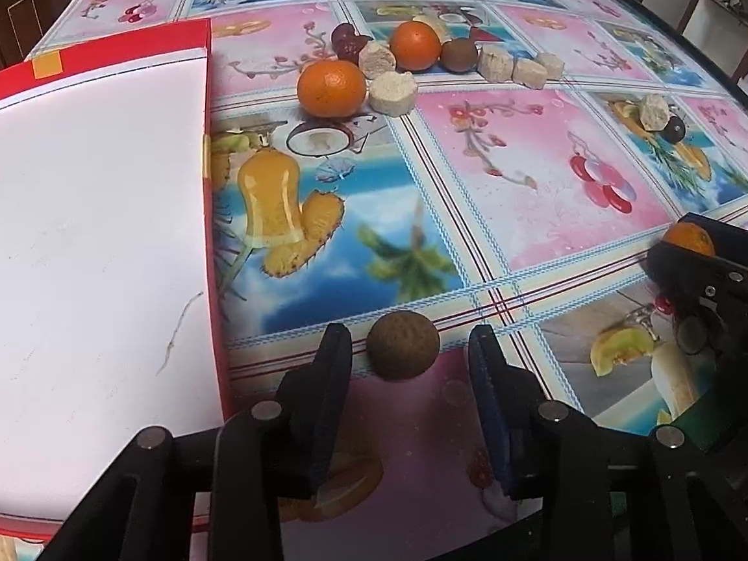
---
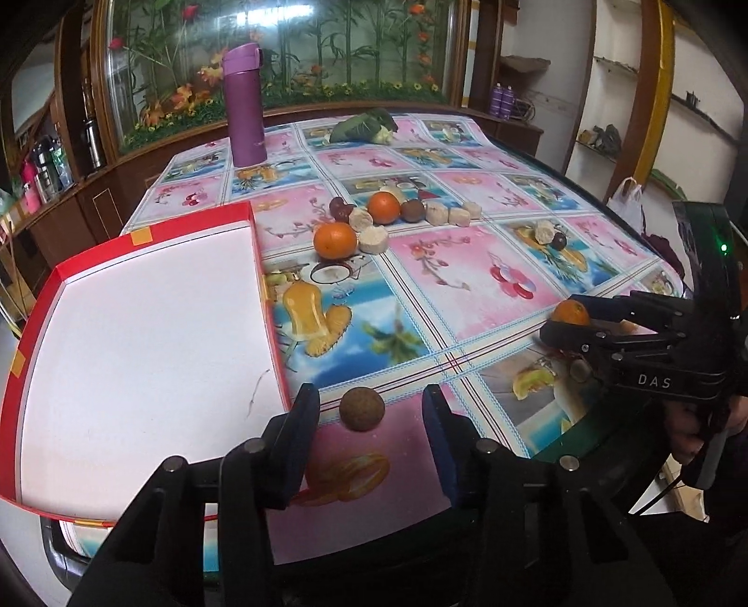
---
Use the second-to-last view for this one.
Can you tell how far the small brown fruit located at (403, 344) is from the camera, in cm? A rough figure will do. About 12 centimetres
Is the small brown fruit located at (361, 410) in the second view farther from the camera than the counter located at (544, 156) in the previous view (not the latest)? Nope
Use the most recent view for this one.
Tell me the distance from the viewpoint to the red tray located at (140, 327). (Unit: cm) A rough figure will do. About 17 centimetres
